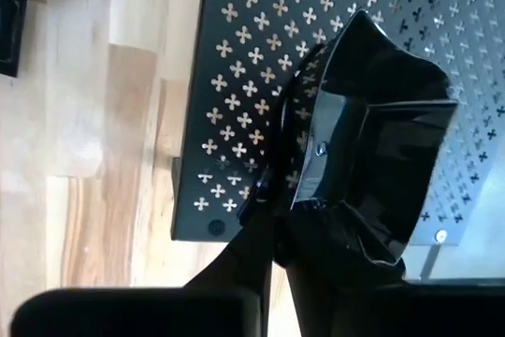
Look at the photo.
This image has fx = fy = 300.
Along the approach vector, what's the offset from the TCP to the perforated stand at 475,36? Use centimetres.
9.8 centimetres
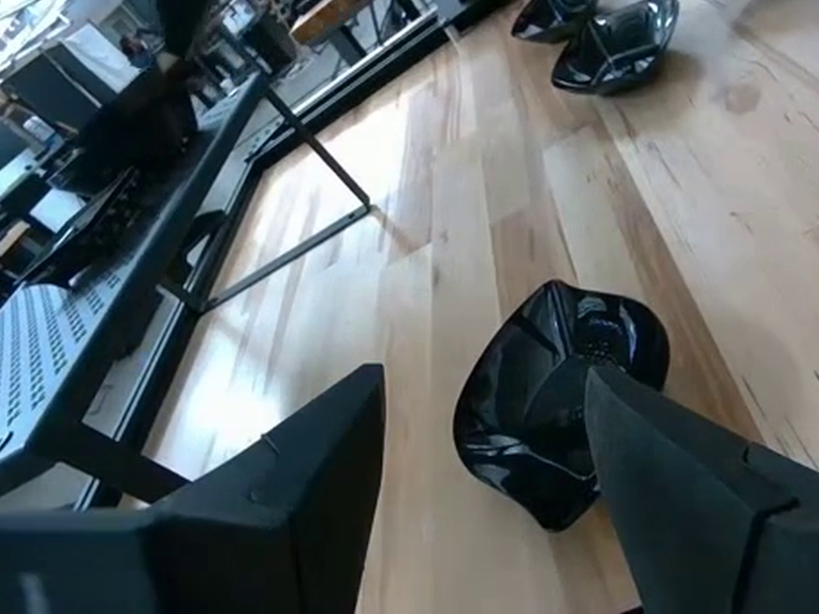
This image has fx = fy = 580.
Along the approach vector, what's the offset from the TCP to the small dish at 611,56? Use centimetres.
32.5 centimetres
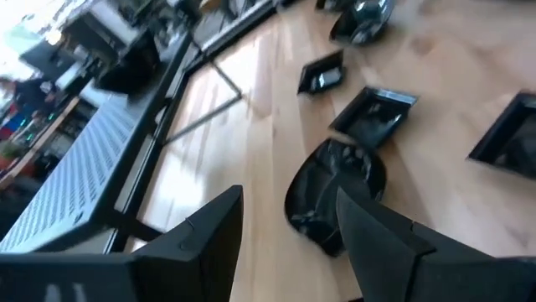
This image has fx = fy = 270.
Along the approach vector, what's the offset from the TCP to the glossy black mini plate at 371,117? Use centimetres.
16.9 centimetres
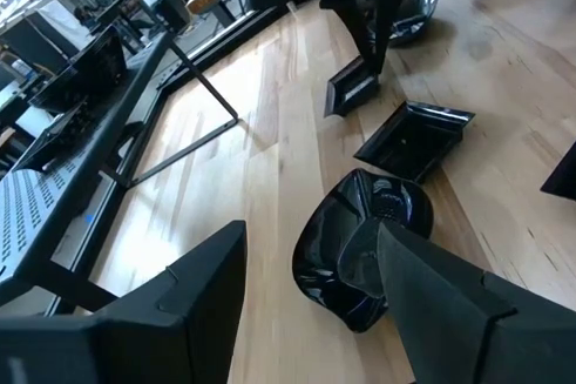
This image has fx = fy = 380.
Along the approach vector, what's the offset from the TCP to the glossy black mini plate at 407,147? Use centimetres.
17.0 centimetres
